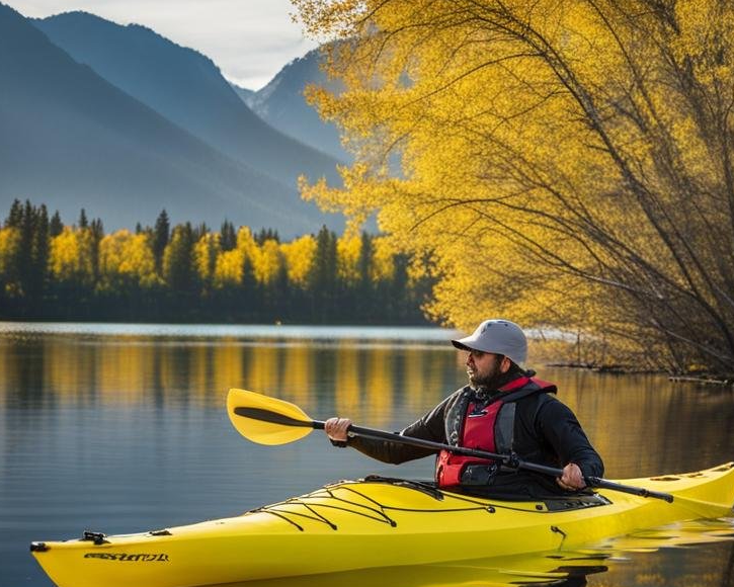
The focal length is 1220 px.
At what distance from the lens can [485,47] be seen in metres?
19.1

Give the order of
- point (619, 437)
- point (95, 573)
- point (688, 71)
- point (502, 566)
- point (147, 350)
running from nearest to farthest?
point (95, 573)
point (502, 566)
point (619, 437)
point (688, 71)
point (147, 350)

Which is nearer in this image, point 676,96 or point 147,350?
point 676,96

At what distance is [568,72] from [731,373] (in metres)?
8.43

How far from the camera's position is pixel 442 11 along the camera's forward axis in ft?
60.3

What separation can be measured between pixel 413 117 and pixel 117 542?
47.0ft

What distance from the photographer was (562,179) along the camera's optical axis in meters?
19.8

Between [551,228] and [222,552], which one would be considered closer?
[222,552]

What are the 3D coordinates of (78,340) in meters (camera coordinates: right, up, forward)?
(-11.85, -1.94, 50.37)

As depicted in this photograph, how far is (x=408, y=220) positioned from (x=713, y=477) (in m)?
11.8

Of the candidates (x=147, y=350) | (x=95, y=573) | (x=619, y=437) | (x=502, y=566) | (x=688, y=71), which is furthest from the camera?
(x=147, y=350)

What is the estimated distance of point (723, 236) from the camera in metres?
19.8

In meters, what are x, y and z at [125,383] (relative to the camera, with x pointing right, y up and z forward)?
(-4.66, -1.73, 23.60)

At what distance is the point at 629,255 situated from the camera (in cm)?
2000

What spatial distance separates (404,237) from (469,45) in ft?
12.8

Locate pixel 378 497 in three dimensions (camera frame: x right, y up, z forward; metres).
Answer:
(0.07, -1.22, 7.28)

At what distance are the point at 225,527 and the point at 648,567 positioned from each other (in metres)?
2.62

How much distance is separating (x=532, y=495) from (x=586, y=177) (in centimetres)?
1301

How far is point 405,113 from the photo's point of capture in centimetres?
1976

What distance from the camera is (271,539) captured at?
21.9 ft

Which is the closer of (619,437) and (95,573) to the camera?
(95,573)

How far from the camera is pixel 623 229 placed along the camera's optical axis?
20.9 meters

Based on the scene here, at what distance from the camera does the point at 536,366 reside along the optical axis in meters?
33.4
